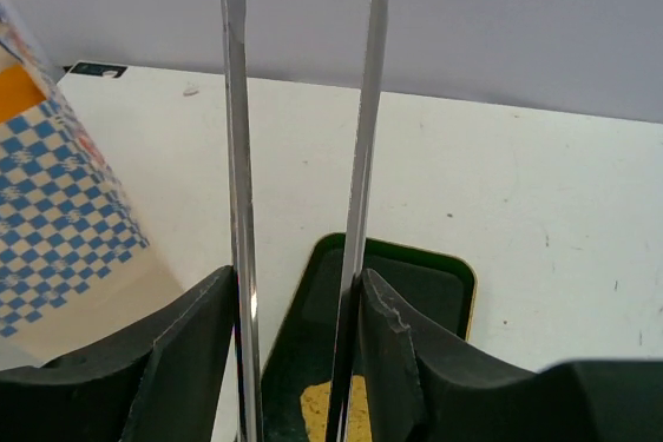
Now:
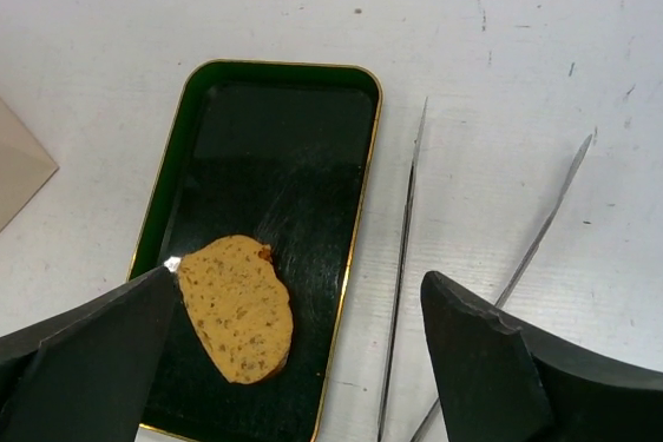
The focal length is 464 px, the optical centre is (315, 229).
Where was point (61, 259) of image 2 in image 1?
hidden
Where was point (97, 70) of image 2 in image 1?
[229, 220]
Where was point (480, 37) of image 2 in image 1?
[545, 250]
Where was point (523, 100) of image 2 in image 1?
[581, 302]
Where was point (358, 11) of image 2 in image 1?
[449, 215]
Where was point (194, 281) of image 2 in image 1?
[316, 410]
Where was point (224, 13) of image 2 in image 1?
[342, 197]
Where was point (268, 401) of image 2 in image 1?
out of view
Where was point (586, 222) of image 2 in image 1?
hidden
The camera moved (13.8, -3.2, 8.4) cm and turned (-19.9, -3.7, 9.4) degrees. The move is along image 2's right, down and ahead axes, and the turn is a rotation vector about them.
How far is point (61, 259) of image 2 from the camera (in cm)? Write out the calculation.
In image 1: hidden, so can't triangulate
Depth by eye ≈ 43.0 cm
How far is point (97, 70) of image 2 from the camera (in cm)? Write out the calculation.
In image 1: (229, 220)
Lens distortion: small
Corrected for the turn = (229, 220) rotated by (19.9, 3.7, -9.4) degrees = (241, 66)
Parallax in x = 241 − 97 = 144 px
Pixels from centre = 241 − 315 = -74 px
Depth = (focal length × move right − pixels from centre × move ahead) ÷ parallax = (464 × 13.8 − (-74) × 8.4) ÷ 144 = (6403.2 − (-621.6)) ÷ 144 = 7024.8 ÷ 144 = 48.8 cm
